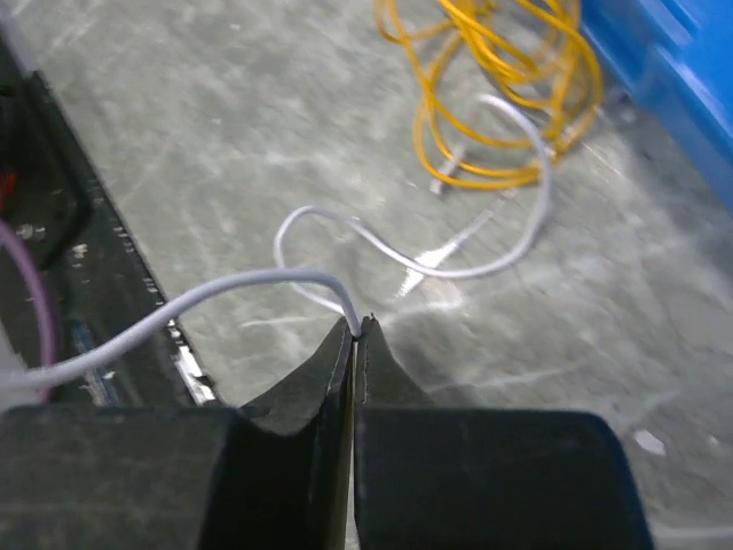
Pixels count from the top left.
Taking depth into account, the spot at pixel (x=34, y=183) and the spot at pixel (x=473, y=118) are 26.5cm apart.
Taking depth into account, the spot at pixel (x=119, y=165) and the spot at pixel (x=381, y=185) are 16.5cm apart.
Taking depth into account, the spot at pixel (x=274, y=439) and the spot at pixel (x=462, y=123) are 14.2cm apart.
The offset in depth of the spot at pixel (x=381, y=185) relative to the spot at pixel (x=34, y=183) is -9.5cm.
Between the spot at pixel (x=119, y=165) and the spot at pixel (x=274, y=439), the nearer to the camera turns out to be the spot at pixel (x=274, y=439).
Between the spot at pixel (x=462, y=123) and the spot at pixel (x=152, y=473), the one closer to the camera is the spot at pixel (x=152, y=473).
